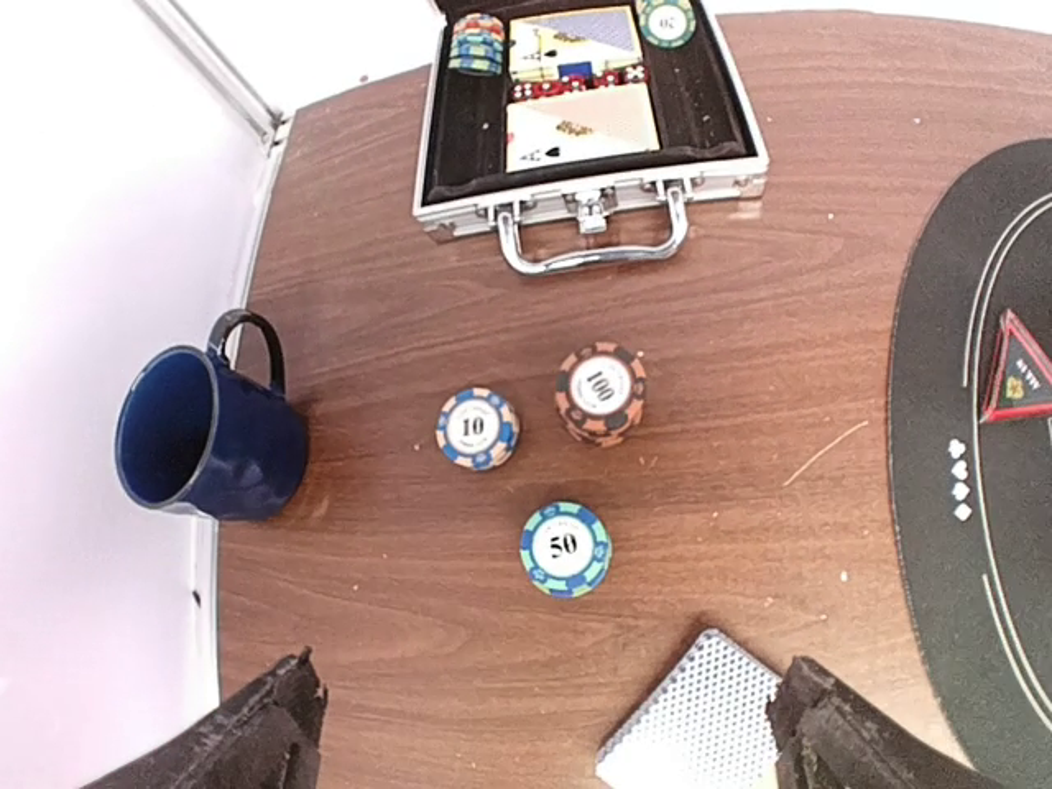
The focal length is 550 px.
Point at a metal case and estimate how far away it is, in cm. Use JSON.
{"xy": [589, 198], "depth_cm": 28.6}
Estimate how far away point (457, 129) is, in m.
0.329
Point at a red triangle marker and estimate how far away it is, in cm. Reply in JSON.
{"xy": [1021, 382], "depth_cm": 22.0}
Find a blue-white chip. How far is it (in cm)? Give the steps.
Position in the image: (564, 549)
Endpoints: (544, 507), (587, 592)
Apparent size = √((587 − 544)² + (592 − 507)²) = 95 px
Real size ≈ 4.4 cm
Depth = focal length × real size / apparent size = 550 × 4.4 / 95 = 25.5 cm
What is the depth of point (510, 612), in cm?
26.2
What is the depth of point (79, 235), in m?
0.278
